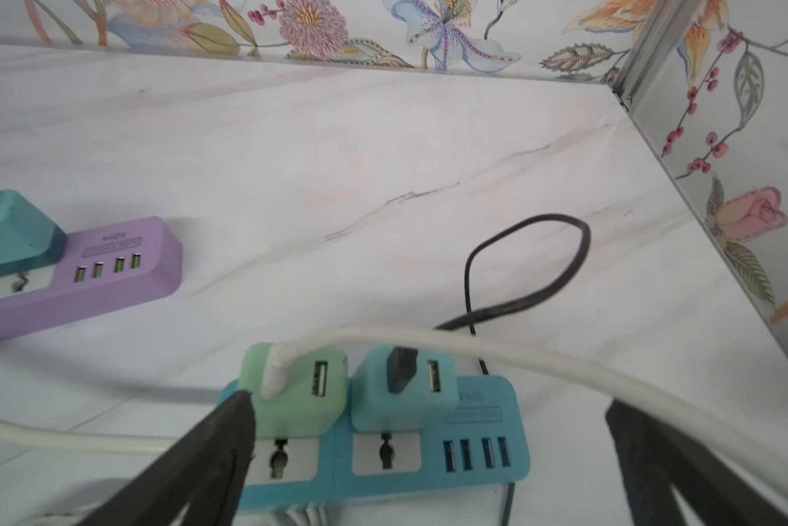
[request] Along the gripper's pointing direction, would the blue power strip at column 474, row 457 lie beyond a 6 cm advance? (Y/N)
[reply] N
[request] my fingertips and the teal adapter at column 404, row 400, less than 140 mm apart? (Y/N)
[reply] Y
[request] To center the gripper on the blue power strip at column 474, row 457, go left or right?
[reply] Compared with the jaws, the blue power strip at column 474, row 457 is off to the right.
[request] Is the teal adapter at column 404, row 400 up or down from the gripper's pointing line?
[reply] For pointing at the teal adapter at column 404, row 400, the required vertical shift in the end effector's frame is down.
